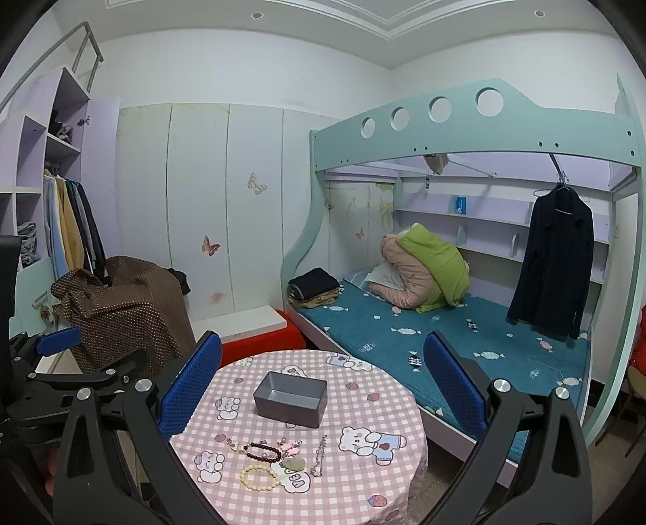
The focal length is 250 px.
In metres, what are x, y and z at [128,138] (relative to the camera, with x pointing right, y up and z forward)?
(-1.182, 0.760, 1.032)

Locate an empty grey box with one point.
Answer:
[291, 399]

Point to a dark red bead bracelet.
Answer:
[265,451]

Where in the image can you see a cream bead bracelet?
(259, 477)

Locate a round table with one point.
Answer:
[363, 477]

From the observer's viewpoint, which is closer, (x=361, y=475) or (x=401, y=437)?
(x=361, y=475)

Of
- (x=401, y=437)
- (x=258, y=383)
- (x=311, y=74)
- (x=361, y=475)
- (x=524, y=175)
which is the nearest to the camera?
(x=361, y=475)

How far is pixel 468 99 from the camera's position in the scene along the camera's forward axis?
0.671 metres

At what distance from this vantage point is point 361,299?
1.741 m

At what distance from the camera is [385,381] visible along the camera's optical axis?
57.3 cm

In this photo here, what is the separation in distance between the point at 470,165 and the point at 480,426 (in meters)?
1.490

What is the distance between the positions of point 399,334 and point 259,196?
1.225m

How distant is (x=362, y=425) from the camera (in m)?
0.441

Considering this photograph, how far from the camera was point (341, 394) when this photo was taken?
541 millimetres

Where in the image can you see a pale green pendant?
(294,465)

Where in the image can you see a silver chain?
(319, 455)

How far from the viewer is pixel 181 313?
102.0 centimetres

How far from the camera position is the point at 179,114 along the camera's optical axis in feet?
3.860

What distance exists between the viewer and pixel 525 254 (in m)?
1.117

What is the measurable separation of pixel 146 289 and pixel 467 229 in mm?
2019

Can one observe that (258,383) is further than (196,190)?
No

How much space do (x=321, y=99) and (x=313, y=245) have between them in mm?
1179

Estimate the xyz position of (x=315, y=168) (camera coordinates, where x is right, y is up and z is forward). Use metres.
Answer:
(-0.049, 0.675, 1.701)
